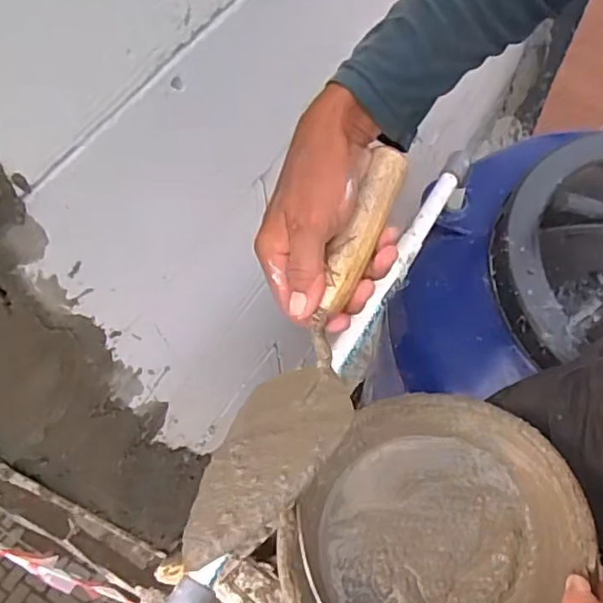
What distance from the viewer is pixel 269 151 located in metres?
0.72

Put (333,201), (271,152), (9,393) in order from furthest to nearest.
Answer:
(271,152), (9,393), (333,201)

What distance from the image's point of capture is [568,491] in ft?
1.51

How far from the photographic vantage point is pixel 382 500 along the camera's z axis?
0.54 metres

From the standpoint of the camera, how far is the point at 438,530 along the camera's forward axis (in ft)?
1.70

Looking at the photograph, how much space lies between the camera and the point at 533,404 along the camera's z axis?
56.6 centimetres

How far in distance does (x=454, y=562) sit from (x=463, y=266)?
1.328ft

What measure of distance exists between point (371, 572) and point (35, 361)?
0.34 meters

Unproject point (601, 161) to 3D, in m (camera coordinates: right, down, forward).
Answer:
(0.398, -0.180, 0.786)

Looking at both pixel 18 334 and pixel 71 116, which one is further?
pixel 18 334

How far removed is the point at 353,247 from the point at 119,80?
200 mm

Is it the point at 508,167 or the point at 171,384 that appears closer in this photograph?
the point at 171,384

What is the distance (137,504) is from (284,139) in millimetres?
534

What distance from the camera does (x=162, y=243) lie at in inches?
28.24

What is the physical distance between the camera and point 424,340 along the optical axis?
2.514 ft

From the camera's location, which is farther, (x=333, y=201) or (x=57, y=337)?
(x=57, y=337)

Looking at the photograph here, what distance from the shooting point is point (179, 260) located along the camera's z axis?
0.74 m

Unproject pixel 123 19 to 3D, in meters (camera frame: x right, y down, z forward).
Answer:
(-0.114, -0.180, 0.416)

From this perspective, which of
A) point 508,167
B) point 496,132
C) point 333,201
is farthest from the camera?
point 496,132

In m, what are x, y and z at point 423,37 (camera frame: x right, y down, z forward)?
(0.076, -0.160, 0.384)

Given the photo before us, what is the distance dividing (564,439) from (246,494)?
33.0 centimetres

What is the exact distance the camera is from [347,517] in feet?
1.75

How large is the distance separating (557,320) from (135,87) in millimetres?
502
